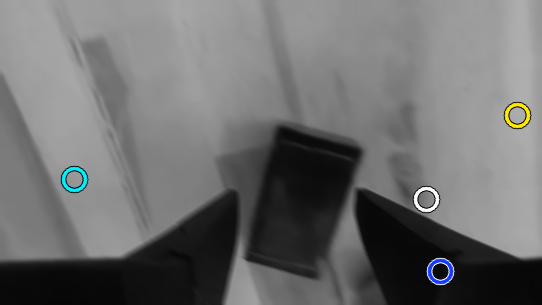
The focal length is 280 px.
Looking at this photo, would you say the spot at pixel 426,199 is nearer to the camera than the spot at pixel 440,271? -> no
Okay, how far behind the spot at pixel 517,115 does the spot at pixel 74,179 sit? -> approx. 3.2 cm
